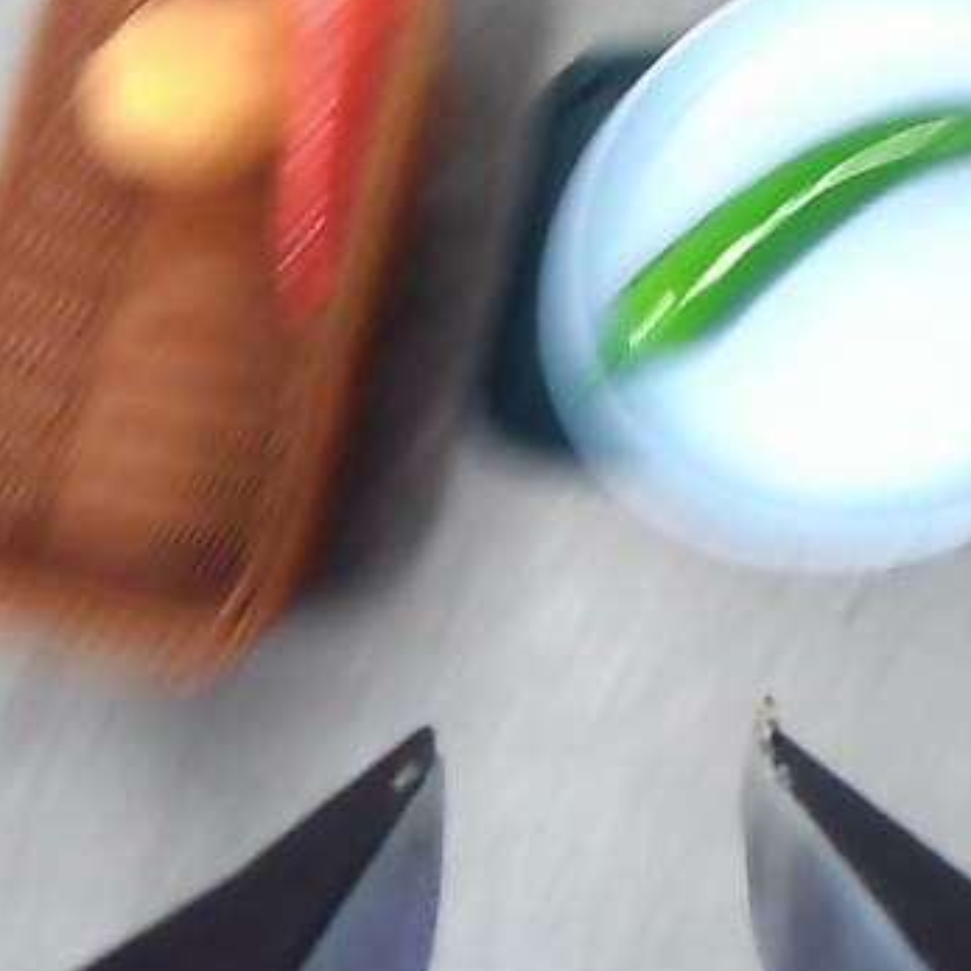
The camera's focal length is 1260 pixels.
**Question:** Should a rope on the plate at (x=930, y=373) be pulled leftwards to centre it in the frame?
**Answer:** yes

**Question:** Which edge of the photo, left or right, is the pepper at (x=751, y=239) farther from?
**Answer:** left

